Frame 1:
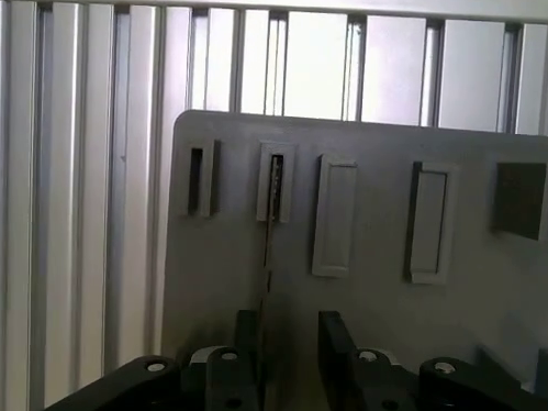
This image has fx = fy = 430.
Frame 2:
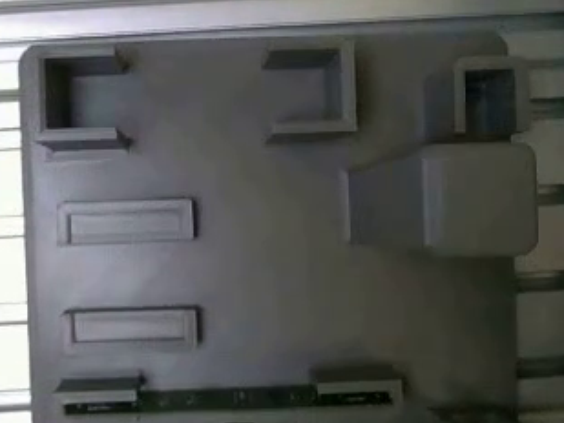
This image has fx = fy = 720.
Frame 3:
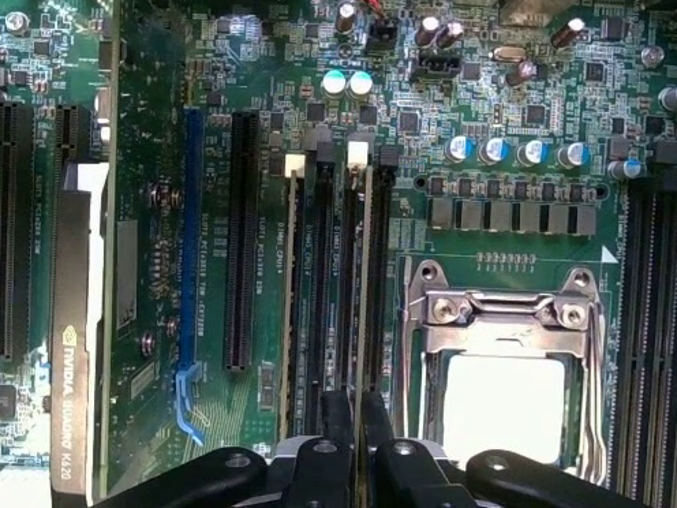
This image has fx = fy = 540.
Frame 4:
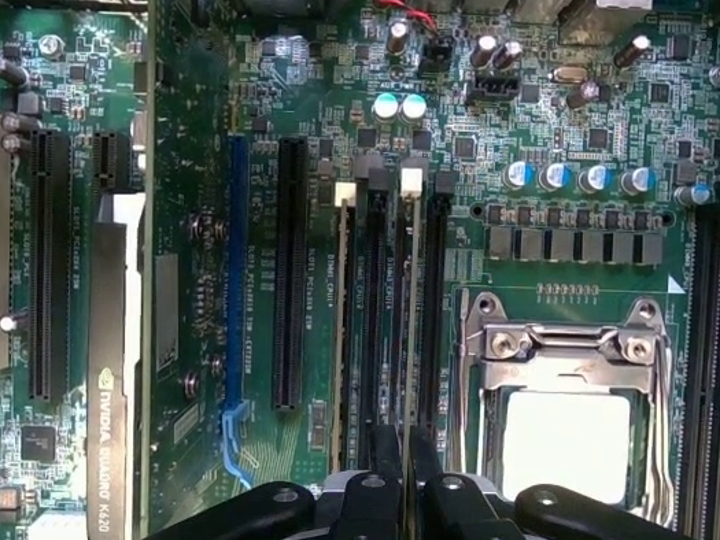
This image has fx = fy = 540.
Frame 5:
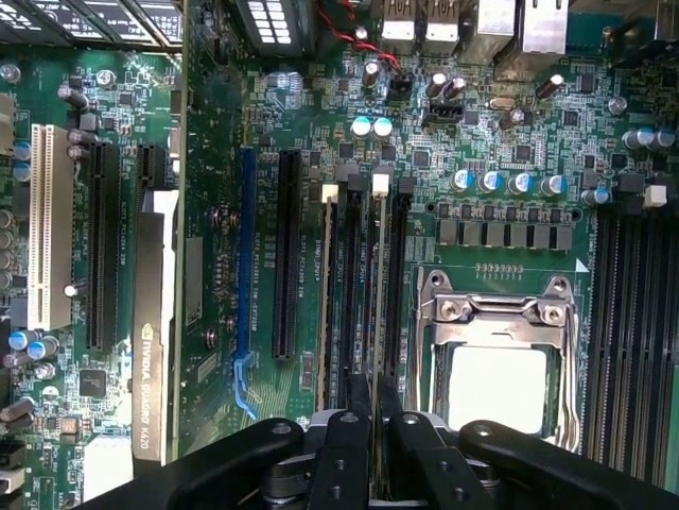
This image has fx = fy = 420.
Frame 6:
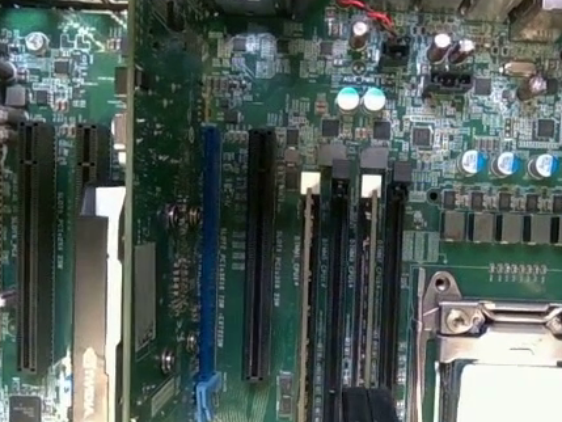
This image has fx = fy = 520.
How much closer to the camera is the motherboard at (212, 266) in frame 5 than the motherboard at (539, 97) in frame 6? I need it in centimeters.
4.1 centimetres

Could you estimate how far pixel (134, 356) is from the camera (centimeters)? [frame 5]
11.9 centimetres

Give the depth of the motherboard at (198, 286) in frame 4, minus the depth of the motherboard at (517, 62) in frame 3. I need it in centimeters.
-4.9 centimetres

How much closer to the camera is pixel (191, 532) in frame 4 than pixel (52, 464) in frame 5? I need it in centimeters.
10.2 centimetres

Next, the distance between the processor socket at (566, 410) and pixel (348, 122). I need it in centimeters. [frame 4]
12.3 centimetres

